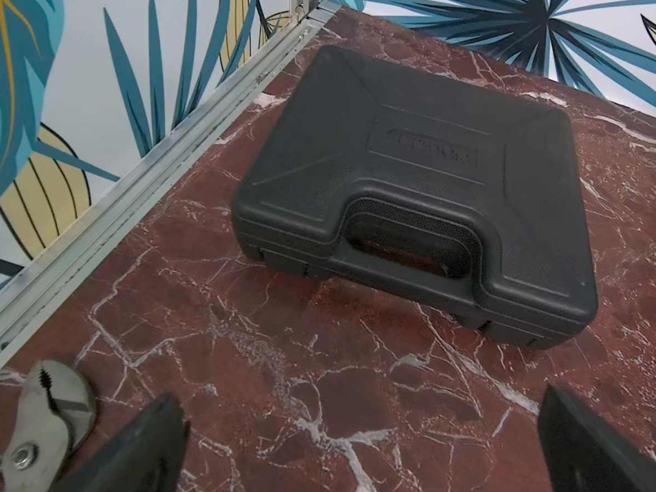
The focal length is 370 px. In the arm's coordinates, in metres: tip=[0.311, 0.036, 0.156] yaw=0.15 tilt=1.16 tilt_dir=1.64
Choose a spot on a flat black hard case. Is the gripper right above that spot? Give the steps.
Flat black hard case: at (413, 187)
Going straight down, the gripper lands at: (317, 467)
Error right in the picture ≈ 0.047 m
Error up in the picture ≈ 0.138 m
Picture right, in the arm's axes = (cos(yaw), sin(yaw)) = (cos(0.15), sin(0.15)) = (0.989, 0.149)
Picture up, in the arm's axes = (-sin(yaw), cos(yaw)) = (-0.149, 0.989)
Move = error right × picture right + error up × picture up = 0.047 × (0.989, 0.149) + 0.138 × (-0.149, 0.989) = (0.026, 0.143) m
New position = tip + move = (0.311, 0.036) + (0.026, 0.143) = (0.337, 0.179) m
Length of the move = √(0.026² + 0.143²) = 0.145 m
Lined up (within 0.02 m)? 0.145 ≥ 0.02, so no
